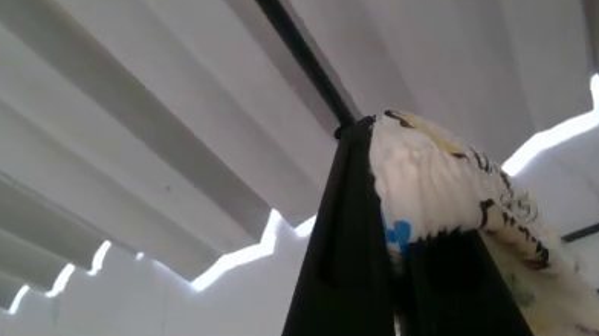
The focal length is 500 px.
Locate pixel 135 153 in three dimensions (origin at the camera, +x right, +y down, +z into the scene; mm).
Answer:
(-374, -35, 1170)

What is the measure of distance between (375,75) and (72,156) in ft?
2.295

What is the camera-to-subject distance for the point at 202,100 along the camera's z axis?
3.611ft

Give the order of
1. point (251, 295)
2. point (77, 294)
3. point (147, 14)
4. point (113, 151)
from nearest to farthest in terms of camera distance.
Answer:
point (147, 14) → point (113, 151) → point (251, 295) → point (77, 294)

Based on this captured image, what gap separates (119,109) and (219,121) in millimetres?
212

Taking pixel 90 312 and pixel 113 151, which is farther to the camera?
pixel 90 312

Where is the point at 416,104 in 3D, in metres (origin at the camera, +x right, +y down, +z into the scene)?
(0.277, -0.150, 1.150)

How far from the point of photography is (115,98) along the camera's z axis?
3.527ft

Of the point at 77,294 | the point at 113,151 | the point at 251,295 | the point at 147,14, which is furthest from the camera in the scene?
the point at 77,294

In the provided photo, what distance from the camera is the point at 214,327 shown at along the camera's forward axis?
148.0cm

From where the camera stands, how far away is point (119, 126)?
1113 mm

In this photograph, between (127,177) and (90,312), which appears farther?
(90,312)

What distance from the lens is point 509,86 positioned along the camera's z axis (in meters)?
1.113

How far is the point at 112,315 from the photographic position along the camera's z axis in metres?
1.682

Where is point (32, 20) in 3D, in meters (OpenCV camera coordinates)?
(-0.483, -0.270, 0.926)

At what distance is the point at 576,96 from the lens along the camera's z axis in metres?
1.165

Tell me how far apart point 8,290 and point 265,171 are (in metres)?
1.161

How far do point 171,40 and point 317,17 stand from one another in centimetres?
28.8

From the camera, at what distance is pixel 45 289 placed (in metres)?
1.851

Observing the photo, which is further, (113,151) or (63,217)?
(63,217)

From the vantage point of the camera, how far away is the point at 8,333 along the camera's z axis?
1.846 metres

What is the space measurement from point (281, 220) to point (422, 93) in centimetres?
61.2

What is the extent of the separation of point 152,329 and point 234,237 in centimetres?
42.0
